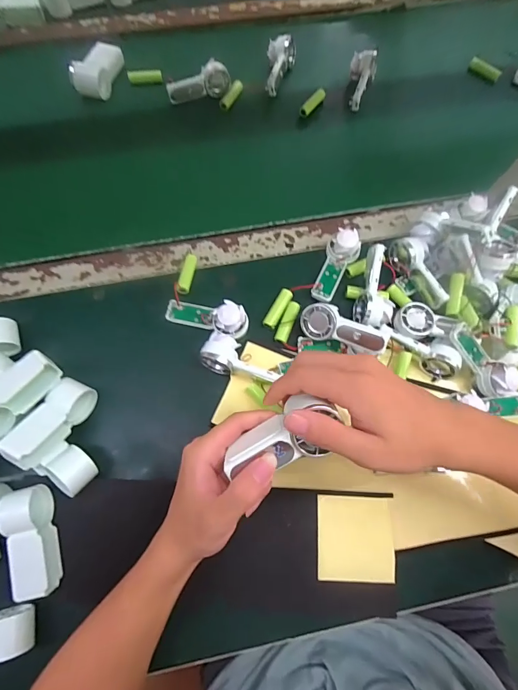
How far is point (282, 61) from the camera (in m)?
0.55
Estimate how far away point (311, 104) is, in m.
0.55
